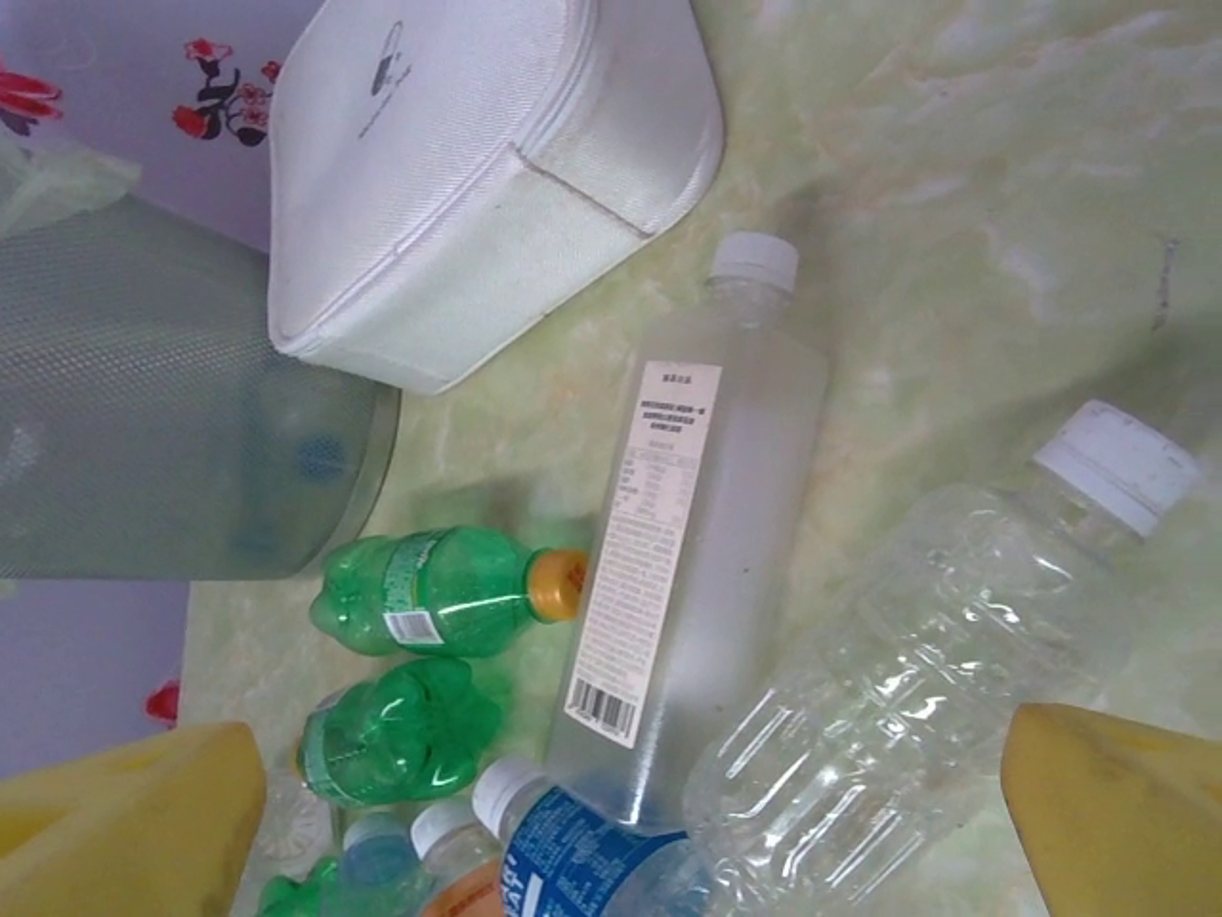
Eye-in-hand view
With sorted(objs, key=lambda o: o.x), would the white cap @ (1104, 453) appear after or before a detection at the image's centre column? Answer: after
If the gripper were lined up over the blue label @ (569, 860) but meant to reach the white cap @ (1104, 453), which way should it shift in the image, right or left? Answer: right
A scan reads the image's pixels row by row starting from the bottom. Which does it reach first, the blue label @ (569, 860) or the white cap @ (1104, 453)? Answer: the blue label
